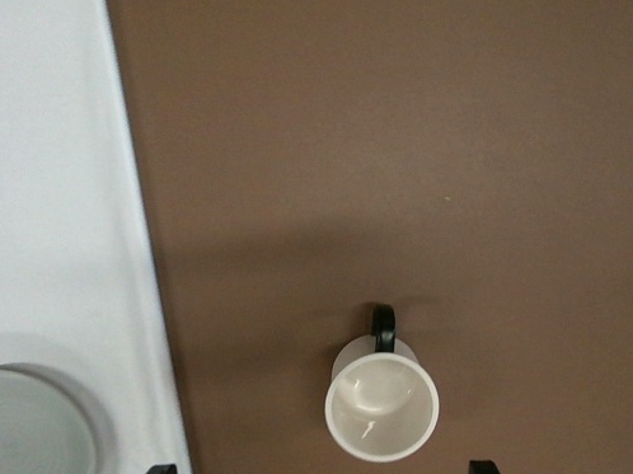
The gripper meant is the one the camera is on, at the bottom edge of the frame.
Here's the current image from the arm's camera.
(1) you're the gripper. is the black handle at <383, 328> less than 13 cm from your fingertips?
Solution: no
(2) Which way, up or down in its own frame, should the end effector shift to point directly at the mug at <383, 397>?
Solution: down
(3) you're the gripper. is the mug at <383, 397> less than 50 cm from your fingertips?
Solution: yes
